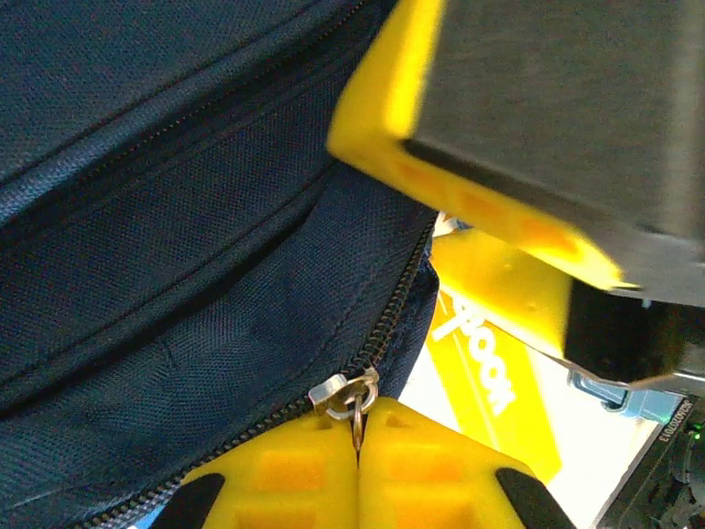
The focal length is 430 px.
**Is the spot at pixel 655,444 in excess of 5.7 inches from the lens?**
yes

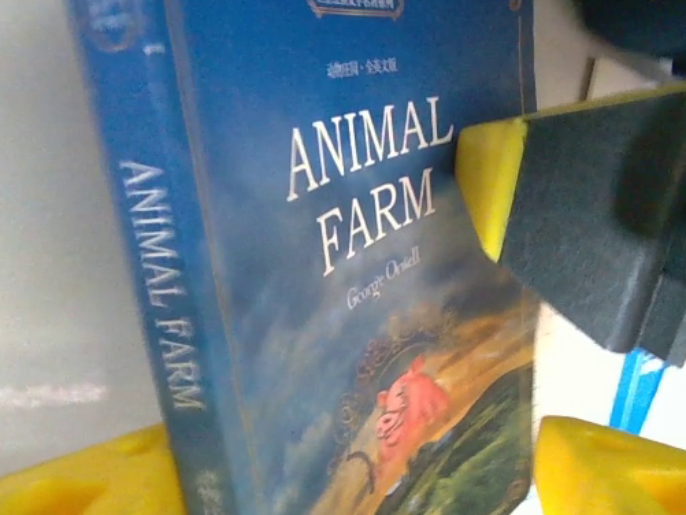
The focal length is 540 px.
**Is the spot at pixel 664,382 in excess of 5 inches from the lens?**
yes

